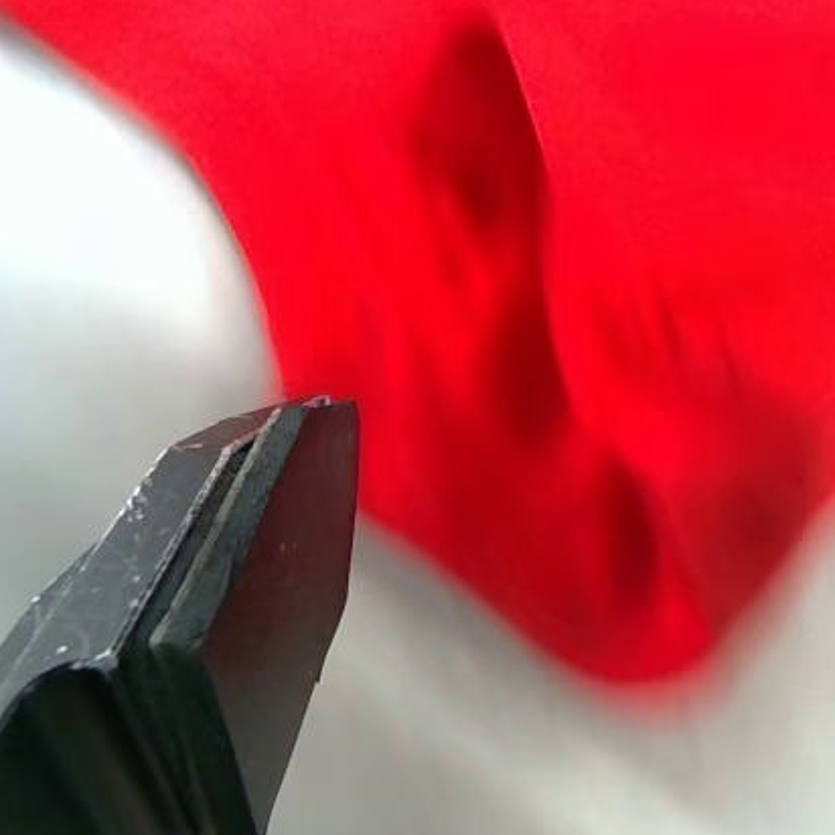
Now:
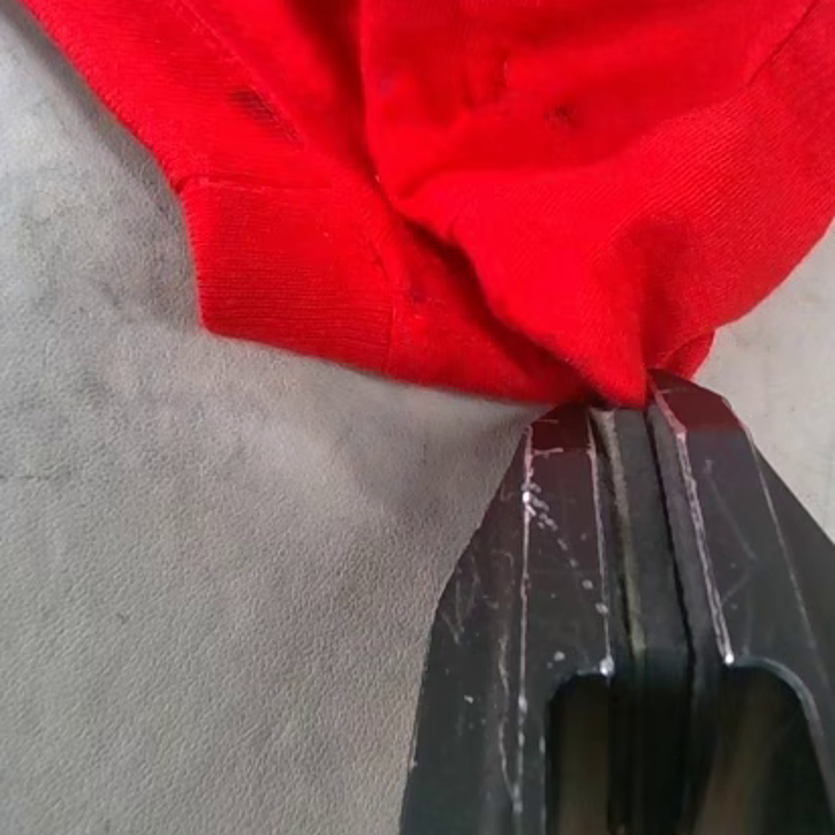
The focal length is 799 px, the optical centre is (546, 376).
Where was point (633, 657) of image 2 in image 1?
on the gripper
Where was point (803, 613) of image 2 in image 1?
on the gripper
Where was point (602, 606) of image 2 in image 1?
on the gripper
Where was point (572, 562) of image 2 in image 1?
on the gripper
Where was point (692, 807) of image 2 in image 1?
on the gripper
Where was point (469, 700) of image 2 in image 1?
on the gripper
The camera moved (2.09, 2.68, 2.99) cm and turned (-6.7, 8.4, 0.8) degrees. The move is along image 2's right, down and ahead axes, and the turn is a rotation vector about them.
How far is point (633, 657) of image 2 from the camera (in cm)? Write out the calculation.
Same point in image 1: it moves with the camera, so can't triangulate
Estimated depth: about 5.8 cm
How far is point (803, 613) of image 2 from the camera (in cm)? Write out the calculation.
Same point in image 1: it moves with the camera, so can't triangulate
Estimated depth: about 5.8 cm
